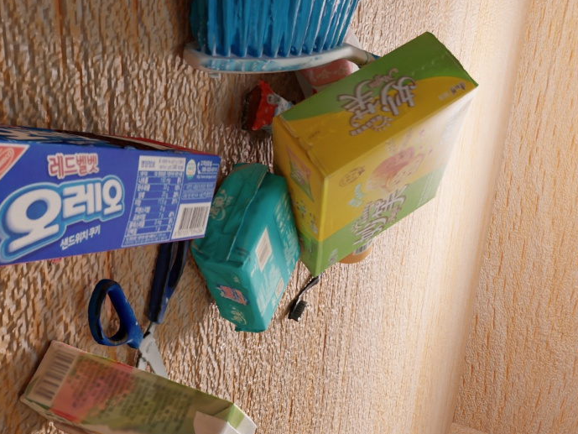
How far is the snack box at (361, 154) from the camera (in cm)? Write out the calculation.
Opposite edges: (290, 199), (477, 83)
True span: about 19.5 cm
Span in pixels = sqrt((477 - 290)^2 + (199 - 83)^2) = 220 px
Focal length: about 770 px
Depth = focal length * true span / span in pixels = 770 * 19.5 / 220 = 68.2 cm
